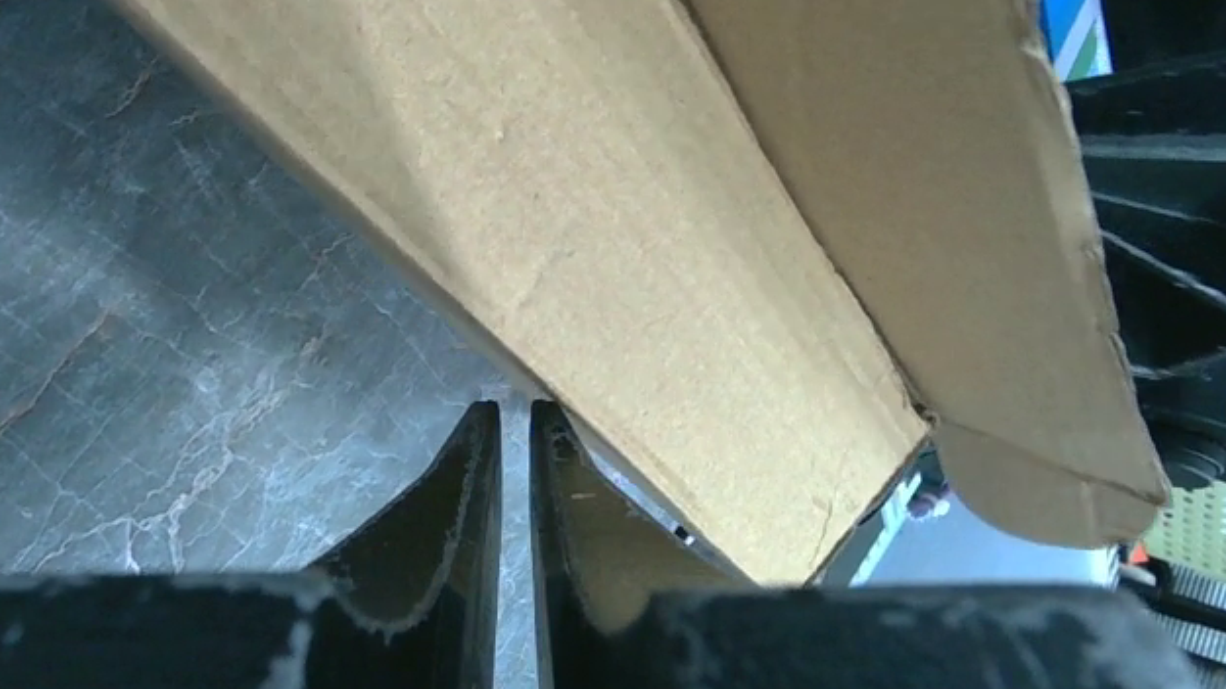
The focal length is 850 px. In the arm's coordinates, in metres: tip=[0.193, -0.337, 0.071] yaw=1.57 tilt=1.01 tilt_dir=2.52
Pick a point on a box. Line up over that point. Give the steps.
Box: pixel (647, 71)
Going straight down, the gripper lands at: (330, 371)
Error right in the image ≈ 0.006 m
Error up in the image ≈ 0.057 m
Image right, in the arm's axes = (cos(yaw), sin(yaw)) = (cos(1.57), sin(1.57)) = (0.001, 1.000)
Image up, in the arm's axes = (-sin(yaw), cos(yaw)) = (-1.000, 0.001)
Move = error right * image right + error up * image up = 0.006 * (0.001, 1.000) + 0.057 * (-1.000, 0.001) = (-0.057, 0.006) m
Target = tip + move = (0.193, -0.337) + (-0.057, 0.006) = (0.136, -0.331) m
Distance to move = sqrt((-0.057)^2 + 0.006^2) = 0.057 m
Already lined up (within 0.02 m)? 0.057 >= 0.02, so no
